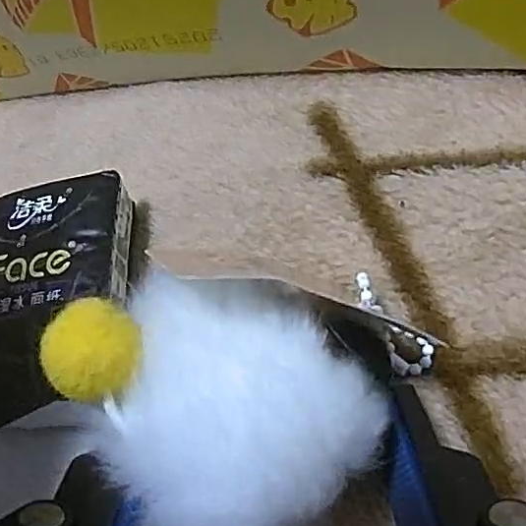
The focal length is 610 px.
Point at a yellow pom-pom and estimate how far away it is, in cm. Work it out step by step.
Location: (89, 347)
Edges: (90, 298), (90, 401)
Span in pixels = 401 − 298 = 103 px
True span ≈ 1.6 cm
Distance from the camera = focal length × true span ÷ span in pixels = 610 × 1.6 ÷ 103 = 9.5 cm
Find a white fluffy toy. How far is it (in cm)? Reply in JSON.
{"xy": [237, 427], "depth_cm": 8.7}
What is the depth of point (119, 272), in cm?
14.7
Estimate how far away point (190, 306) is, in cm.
9.7
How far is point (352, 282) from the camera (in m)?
0.14
